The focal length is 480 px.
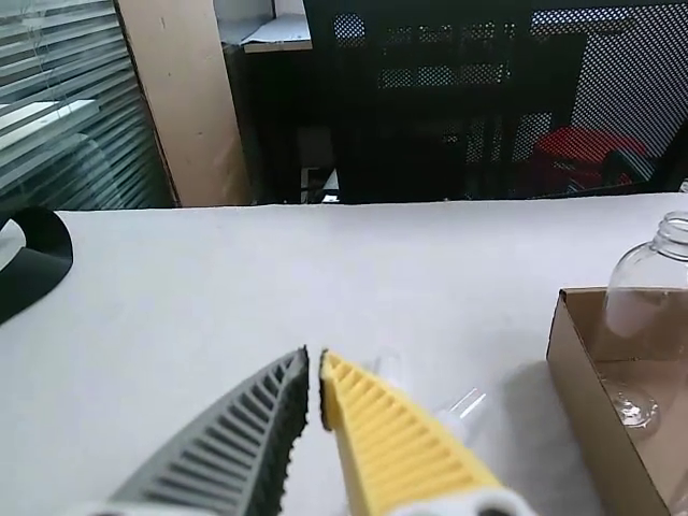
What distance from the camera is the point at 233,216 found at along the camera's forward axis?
551 mm

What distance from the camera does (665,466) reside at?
0.835 feet

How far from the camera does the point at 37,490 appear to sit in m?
0.284

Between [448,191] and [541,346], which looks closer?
[541,346]

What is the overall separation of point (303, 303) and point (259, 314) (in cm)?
3.7

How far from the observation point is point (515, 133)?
781mm

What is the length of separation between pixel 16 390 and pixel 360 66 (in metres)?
0.617

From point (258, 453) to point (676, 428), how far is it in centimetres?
27.4

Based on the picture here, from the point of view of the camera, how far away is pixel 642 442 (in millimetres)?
267

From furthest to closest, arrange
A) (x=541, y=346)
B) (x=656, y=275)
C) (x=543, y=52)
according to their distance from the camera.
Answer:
1. (x=543, y=52)
2. (x=541, y=346)
3. (x=656, y=275)

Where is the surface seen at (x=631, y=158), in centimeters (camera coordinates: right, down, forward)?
(45.7, -16.3, 77.9)

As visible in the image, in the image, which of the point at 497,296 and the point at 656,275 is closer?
the point at 656,275

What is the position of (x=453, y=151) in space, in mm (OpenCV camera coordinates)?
(181, -184, 816)

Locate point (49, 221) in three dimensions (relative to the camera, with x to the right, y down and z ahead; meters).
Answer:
(-0.317, -0.042, 0.522)

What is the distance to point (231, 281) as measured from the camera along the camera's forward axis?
44.1 centimetres

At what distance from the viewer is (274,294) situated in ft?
1.371

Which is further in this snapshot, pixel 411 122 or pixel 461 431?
pixel 411 122

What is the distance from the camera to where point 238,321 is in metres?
0.393

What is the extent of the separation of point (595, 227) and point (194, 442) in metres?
0.454

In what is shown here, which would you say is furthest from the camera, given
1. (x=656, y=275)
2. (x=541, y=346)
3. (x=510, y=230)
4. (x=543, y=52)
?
(x=543, y=52)

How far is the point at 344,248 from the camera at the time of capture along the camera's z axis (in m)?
0.468

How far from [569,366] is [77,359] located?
1.147 feet
